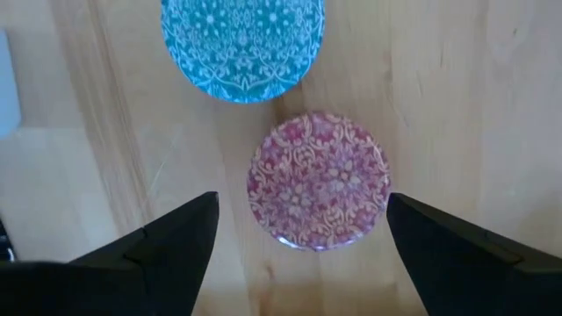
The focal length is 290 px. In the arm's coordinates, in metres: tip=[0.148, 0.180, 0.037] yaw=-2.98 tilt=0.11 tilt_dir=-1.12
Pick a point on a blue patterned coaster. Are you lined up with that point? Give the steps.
Blue patterned coaster: pixel (243, 44)
Spot straight below the gripper: (306, 197)
Gap right in the image ≈ -0.024 m
Gap up in the image ≈ 0.060 m
Image right, in the arm's axes = (cos(yaw), sin(yaw)) = (cos(-2.98), sin(-2.98)) = (-0.987, -0.161)
Image up, in the arm's axes = (-sin(yaw), cos(yaw)) = (0.161, -0.987)
Move = gap right × image right + gap up × image up = -0.024 × (-0.987, -0.161) + 0.060 × (0.161, -0.987) = (0.033, -0.055) m
Goal = tip + move = (0.148, 0.180) + (0.033, -0.055) = (0.181, 0.125) m
Length of the move = √(0.033² + (-0.055)²) = 0.064 m
Lined up (within 0.02 m)? 0.064 ≥ 0.02, so no
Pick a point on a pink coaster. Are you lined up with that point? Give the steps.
Pink coaster: pixel (318, 179)
Spot straight below the gripper: (306, 197)
Gap right in the image ≈ 0.004 m
Gap up in the image ≈ 0.007 m
Image right, in the arm's axes = (cos(yaw), sin(yaw)) = (cos(-2.98), sin(-2.98)) = (-0.987, -0.161)
Image up, in the arm's axes = (-sin(yaw), cos(yaw)) = (0.161, -0.987)
Move = gap right × image right + gap up × image up = 0.004 × (-0.987, -0.161) + 0.007 × (0.161, -0.987) = (-0.003, -0.008) m
Goal = tip + move = (0.148, 0.180) + (-0.003, -0.008) = (0.145, 0.172) m
Length of the move = √((-0.003)² + (-0.008)²) = 0.009 m
Lined up (within 0.02 m)? 0.009 < 0.02, so yes
